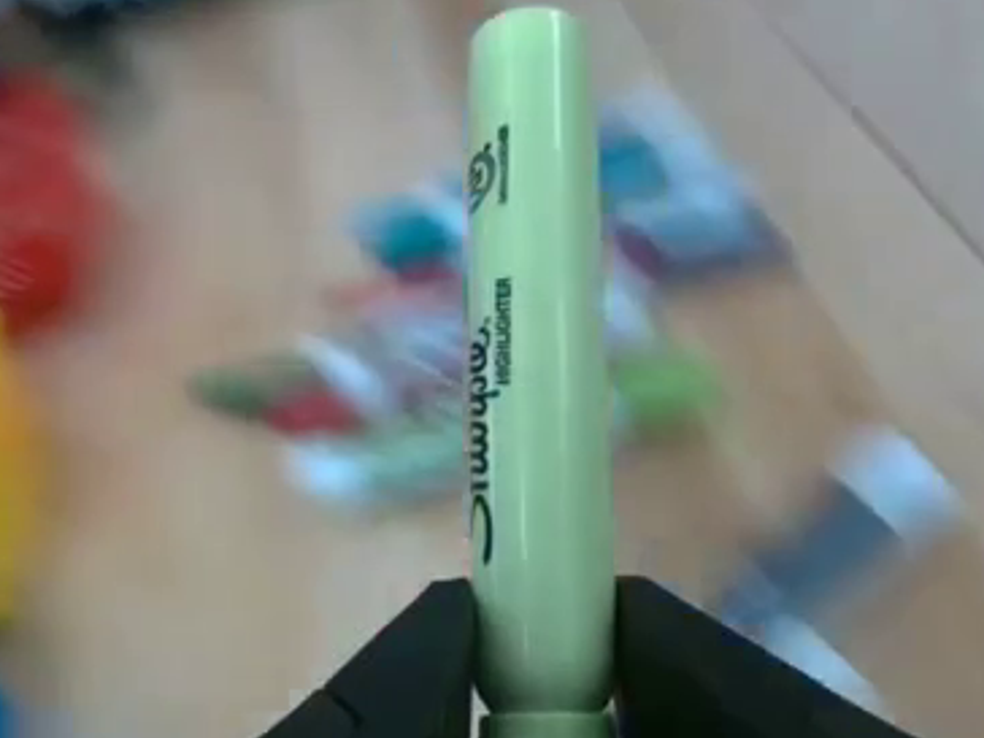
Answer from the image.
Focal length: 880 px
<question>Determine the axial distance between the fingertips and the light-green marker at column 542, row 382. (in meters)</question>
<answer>0.006</answer>
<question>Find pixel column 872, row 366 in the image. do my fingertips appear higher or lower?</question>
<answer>lower</answer>
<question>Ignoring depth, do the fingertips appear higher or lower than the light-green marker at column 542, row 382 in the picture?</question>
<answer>lower</answer>
